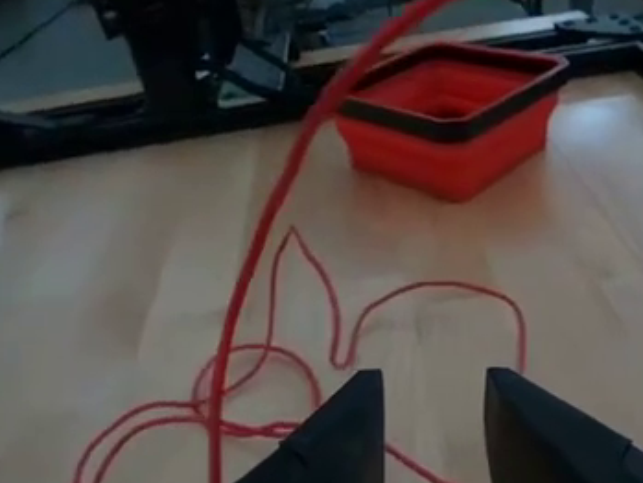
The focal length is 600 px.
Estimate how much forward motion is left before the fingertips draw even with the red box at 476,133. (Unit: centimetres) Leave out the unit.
23.2

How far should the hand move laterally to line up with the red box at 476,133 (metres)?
right 0.042

